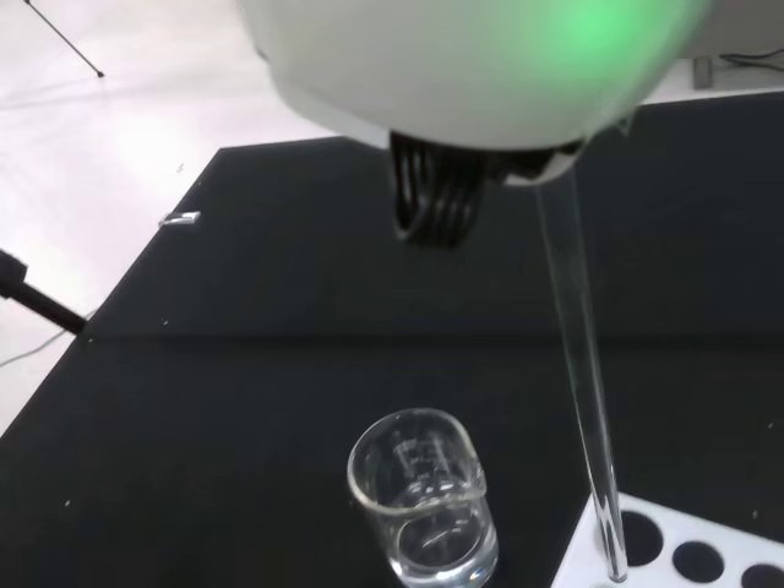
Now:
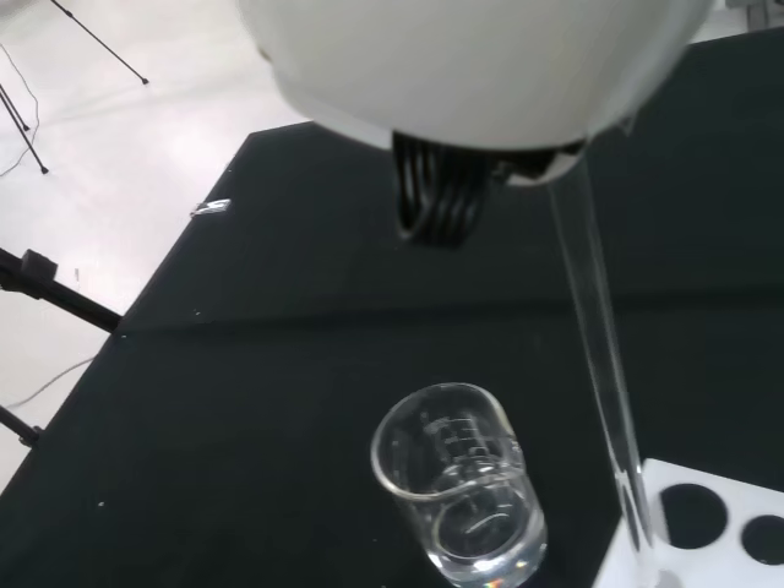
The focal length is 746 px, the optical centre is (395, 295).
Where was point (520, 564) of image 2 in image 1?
[473, 575]
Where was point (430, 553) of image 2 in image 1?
[393, 562]
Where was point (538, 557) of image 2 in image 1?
[490, 570]
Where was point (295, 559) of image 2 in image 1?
[261, 565]
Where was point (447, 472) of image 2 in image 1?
[411, 488]
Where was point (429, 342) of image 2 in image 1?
[394, 365]
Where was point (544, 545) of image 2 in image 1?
[496, 560]
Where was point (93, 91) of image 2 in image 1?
[45, 80]
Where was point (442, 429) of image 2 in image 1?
[410, 449]
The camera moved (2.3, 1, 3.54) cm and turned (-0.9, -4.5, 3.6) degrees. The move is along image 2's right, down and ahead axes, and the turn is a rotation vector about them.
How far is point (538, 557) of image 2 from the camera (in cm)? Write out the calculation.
Same point in image 1: (490, 570)
Lens distortion: small
Corrected for the turn = (490, 570) rotated by (0.9, 4.5, -3.6) degrees = (566, 552)
Parallax in x = 566 - 538 = 28 px
Pixels from centre = 566 - 395 = 171 px
Depth = (focal length * move right - pixels from centre * move ahead) / parallax = (746 * 2.3 - 171 * 3.54) / 28 = (1715.8 - 605.34) / 28 = 1110.46 / 28 = 39.7 cm
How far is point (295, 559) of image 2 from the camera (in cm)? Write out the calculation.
Same point in image 1: (261, 565)
Lens distortion: small
Corrected for the turn = (261, 565) rotated by (0.9, 4.5, -3.6) degrees = (338, 555)
Parallax in x = 338 - 295 = 43 px
Pixels from centre = 338 - 395 = -57 px
Depth = (focal length * move right - pixels from centre * move ahead) / parallax = (746 * 2.3 - (-57) * 3.54) / 43 = (1715.8 - (-201.78)) / 43 = 1917.58 / 43 = 44.6 cm
